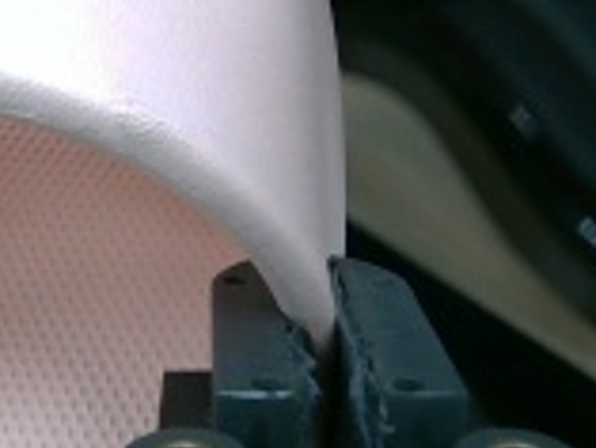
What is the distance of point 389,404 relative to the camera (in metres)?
0.07

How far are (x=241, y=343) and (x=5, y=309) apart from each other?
0.328 ft

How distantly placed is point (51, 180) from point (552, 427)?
0.17m

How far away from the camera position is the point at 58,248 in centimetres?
17.7

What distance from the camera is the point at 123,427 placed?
0.527 feet

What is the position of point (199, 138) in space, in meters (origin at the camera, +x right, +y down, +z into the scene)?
(-0.010, -0.009, 0.084)

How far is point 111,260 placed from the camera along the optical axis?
177 millimetres

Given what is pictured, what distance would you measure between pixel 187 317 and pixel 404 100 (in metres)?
0.09

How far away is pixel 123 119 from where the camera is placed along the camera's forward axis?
7.9 centimetres

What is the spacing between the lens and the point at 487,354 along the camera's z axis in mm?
271

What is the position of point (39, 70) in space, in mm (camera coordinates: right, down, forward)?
(-24, -14, 77)

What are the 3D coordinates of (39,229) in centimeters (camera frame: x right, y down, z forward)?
(-5.7, 0.1, 17.8)

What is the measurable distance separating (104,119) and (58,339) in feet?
0.33

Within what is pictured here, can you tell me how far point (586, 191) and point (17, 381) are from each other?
0.13 m

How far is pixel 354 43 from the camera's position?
0.744 ft

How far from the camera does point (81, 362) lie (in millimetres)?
166

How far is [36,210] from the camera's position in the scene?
0.18 meters
